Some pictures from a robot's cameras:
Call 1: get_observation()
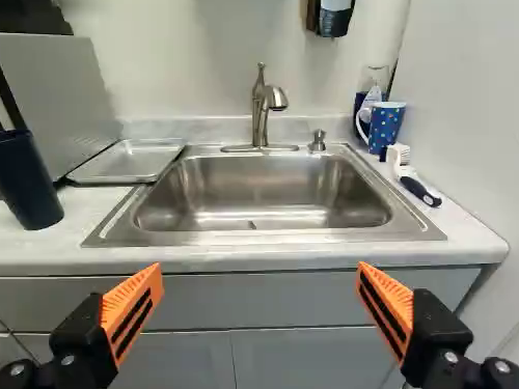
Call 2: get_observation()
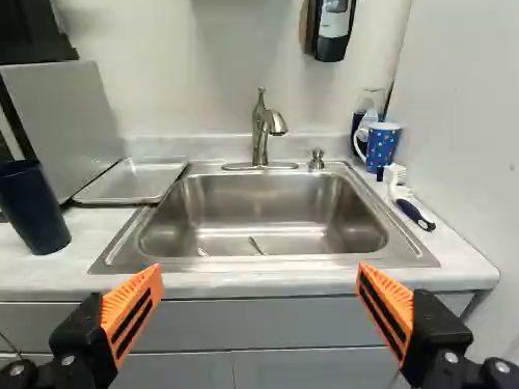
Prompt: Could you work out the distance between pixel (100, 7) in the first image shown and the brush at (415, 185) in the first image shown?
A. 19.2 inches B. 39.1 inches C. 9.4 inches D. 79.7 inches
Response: B. 39.1 inches

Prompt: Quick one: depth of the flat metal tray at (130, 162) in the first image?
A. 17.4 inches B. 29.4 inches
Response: B. 29.4 inches

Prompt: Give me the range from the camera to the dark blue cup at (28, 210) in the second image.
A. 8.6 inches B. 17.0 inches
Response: B. 17.0 inches

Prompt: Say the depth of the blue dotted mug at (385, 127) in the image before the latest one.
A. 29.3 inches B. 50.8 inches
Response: A. 29.3 inches

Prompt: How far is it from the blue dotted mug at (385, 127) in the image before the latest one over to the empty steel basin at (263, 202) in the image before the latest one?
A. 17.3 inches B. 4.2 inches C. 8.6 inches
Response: A. 17.3 inches

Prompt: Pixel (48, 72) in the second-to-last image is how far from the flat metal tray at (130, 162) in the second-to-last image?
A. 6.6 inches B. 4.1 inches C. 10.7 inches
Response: C. 10.7 inches

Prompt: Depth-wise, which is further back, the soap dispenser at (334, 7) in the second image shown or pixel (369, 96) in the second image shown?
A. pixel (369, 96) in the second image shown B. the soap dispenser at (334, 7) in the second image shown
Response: A. pixel (369, 96) in the second image shown

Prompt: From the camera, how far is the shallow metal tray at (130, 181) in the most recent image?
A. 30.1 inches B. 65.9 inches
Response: A. 30.1 inches

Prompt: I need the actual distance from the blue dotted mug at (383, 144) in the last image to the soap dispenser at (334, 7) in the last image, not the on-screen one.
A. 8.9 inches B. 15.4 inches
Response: B. 15.4 inches

